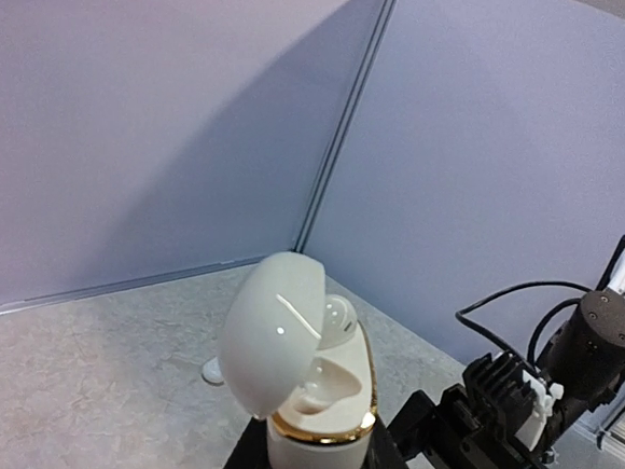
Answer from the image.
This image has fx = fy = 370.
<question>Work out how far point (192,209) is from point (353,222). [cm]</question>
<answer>46.9</answer>
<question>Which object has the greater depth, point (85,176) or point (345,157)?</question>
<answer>point (345,157)</answer>
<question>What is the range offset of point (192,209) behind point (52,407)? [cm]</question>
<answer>38.9</answer>
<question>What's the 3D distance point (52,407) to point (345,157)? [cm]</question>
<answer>91.4</answer>
